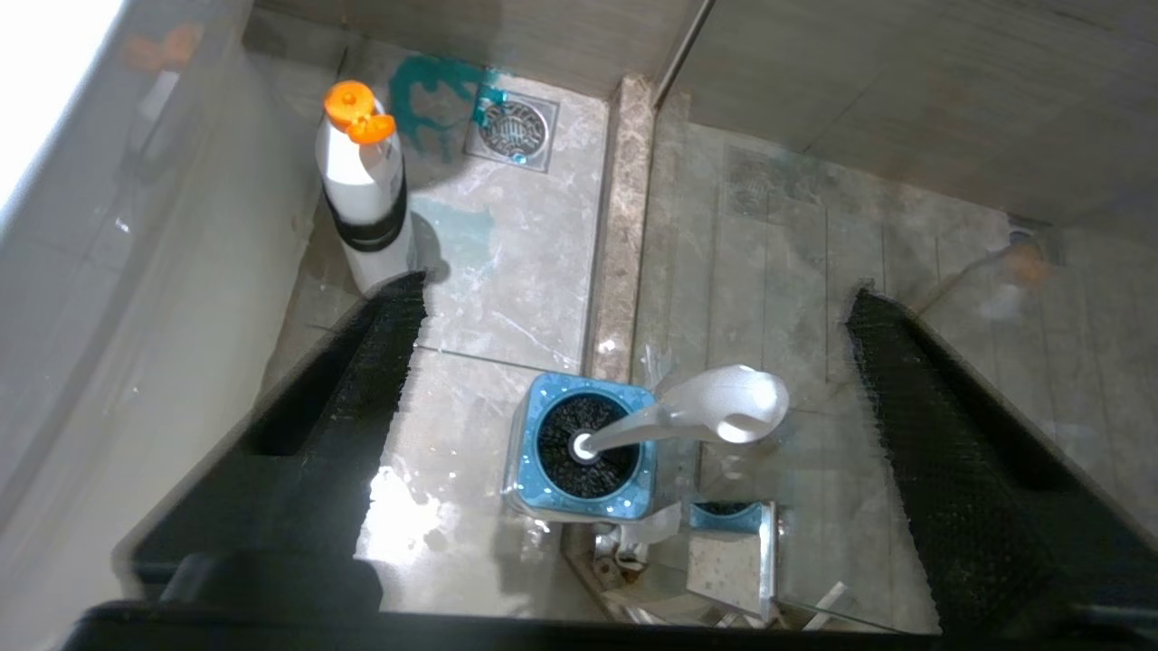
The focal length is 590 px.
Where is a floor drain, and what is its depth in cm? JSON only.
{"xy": [511, 131], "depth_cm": 70.3}
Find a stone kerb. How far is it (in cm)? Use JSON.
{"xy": [620, 209], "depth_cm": 65.2}
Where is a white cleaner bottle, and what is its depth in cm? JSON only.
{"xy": [362, 189], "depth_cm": 40.7}
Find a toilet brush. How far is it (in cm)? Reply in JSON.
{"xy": [715, 411], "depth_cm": 18.9}
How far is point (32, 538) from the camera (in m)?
0.250
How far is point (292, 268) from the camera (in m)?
0.579
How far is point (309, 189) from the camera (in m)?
0.594
